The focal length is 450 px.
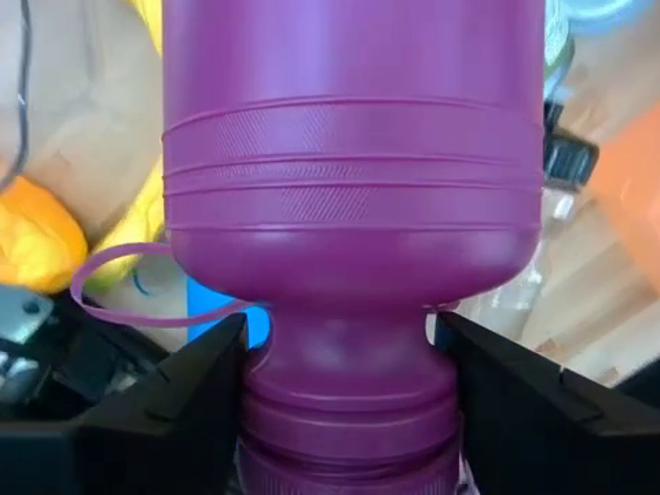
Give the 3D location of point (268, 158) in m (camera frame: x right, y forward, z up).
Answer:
(-0.010, 0.072, 0.014)

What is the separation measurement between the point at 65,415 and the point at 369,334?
0.218m

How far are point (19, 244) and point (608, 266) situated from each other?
391 mm

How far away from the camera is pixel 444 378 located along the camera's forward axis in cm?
8.6

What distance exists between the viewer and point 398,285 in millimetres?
74

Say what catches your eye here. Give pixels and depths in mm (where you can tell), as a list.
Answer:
- purple bottle (352, 206): 71 mm
- thin purple ring (138, 286)

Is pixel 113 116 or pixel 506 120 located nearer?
pixel 506 120

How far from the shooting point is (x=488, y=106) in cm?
7.5

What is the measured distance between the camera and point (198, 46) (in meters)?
0.077

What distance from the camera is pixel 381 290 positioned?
0.074m

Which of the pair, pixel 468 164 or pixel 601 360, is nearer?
pixel 468 164

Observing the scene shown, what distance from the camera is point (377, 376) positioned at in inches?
3.19

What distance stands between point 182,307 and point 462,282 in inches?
10.31

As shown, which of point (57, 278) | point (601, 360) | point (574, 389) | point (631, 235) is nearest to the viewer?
point (574, 389)

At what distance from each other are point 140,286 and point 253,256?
0.248 metres

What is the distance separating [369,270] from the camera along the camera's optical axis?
0.072 meters

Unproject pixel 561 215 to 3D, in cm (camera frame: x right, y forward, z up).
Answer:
(12.6, 24.8, 1.8)

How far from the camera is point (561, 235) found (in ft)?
1.073
